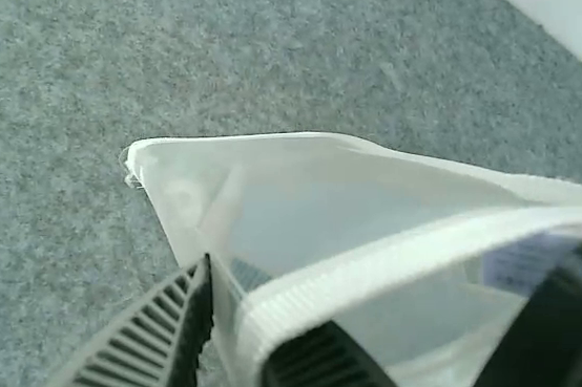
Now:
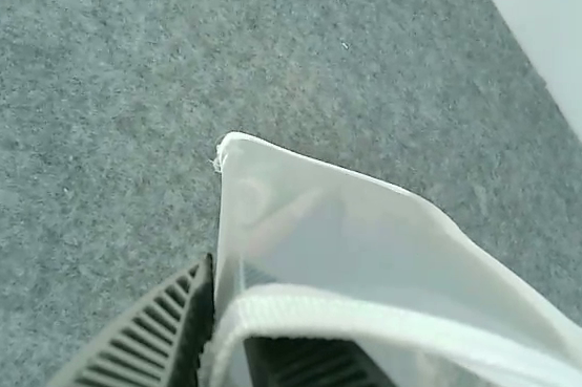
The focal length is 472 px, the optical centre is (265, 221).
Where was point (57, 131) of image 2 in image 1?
out of view
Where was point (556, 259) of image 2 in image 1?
[492, 109]
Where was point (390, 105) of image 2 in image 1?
[262, 13]
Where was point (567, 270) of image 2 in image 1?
[509, 116]
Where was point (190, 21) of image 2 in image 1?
[16, 0]
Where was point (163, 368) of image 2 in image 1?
on the gripper
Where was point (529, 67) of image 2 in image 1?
out of view
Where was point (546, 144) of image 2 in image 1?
out of view
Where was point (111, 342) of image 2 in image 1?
on the gripper
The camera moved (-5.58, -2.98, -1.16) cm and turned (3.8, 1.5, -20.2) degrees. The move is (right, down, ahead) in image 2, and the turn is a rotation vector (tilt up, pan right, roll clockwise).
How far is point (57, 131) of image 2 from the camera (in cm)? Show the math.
Match in image 1: out of view, so can't triangulate
Depth ≈ 25.9 cm
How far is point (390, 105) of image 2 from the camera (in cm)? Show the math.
Match in image 1: (262, 13)
Lens distortion: small
With the camera's turn undone = (262, 13) rotated by (-3.8, -1.5, 20.2) degrees = (315, 58)
Disparity in x = 315 − 390 = -75 px
Pixels from centre = 315 − 265 = 50 px
Depth = (focal length × move right − pixels from centre × move ahead) / disparity = (472 × (-5.58) − 50 × (-1.16)) / (-75) = (-2633.76 − (-58)) / (-75) = -2575.76 / (-75) = 34.3 cm
